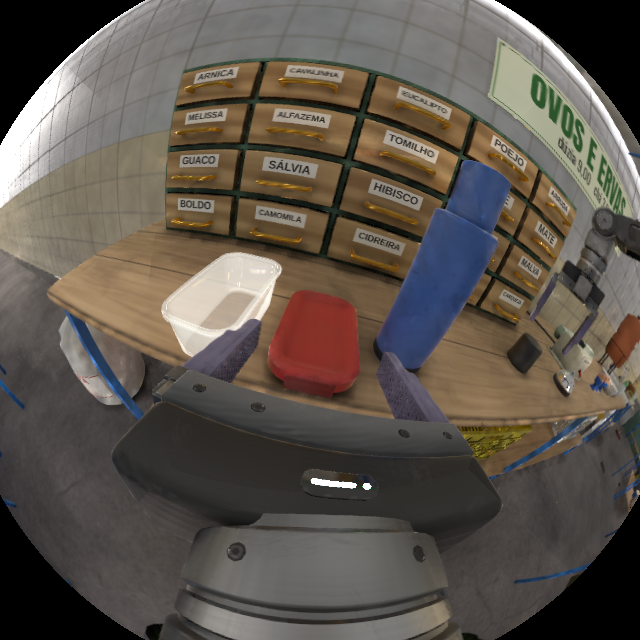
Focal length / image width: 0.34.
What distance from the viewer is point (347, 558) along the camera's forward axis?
0.02 m

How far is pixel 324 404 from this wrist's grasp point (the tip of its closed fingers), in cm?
7.1

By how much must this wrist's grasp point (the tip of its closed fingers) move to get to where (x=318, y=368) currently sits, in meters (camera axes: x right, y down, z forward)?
(-0.002, 0.023, 0.032)

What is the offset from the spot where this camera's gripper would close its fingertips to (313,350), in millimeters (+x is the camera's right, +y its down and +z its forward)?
(-8, 8, 51)

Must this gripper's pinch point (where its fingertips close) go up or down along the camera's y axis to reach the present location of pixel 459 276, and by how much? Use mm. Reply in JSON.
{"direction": "up", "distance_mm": 65}

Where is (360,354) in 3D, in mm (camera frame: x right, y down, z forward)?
(52, 44, 276)

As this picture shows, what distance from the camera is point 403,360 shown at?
0.808 ft

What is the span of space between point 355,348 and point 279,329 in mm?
89

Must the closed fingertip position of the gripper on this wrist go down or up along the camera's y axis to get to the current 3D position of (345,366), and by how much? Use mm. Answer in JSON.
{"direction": "down", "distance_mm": 24}

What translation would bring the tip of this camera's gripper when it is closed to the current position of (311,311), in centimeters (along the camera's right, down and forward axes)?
(-1.2, -3.6, 11.2)

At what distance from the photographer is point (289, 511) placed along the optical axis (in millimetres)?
32

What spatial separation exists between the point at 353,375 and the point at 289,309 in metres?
0.12

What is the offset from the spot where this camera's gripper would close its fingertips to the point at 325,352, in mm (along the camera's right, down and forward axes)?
(5, 10, 53)

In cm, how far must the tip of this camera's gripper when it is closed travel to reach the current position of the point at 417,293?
11.3

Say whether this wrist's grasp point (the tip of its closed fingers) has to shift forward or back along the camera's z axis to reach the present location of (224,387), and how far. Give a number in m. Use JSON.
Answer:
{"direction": "back", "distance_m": 0.117}

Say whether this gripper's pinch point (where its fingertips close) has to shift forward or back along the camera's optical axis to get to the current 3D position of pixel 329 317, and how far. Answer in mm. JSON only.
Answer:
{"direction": "forward", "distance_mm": 110}

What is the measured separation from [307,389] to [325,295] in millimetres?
164

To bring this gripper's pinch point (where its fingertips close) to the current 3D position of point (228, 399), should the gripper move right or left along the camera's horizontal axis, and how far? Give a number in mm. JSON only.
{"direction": "left", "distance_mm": 30}

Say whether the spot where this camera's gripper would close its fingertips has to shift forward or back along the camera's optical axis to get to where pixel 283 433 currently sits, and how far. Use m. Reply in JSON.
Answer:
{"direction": "back", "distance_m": 0.128}

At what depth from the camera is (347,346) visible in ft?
0.82
